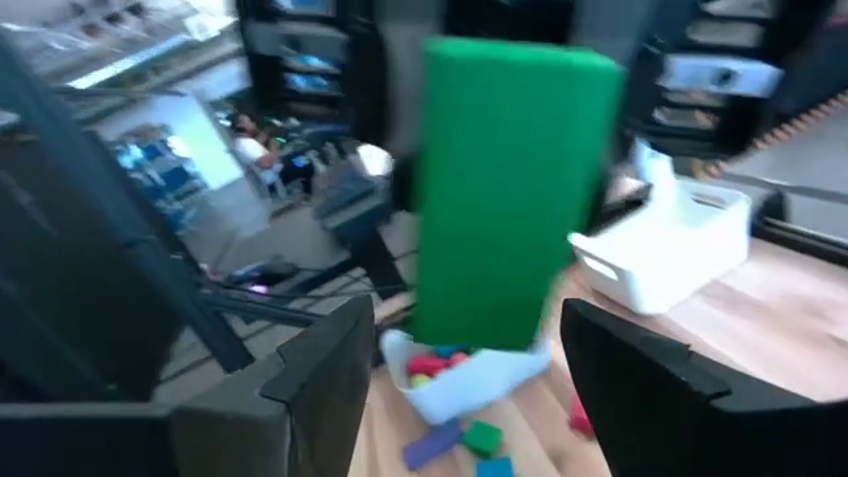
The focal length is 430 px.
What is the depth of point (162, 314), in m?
3.104
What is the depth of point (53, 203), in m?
2.395
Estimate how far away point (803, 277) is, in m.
0.500
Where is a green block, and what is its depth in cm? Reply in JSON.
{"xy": [516, 192], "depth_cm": 8.0}
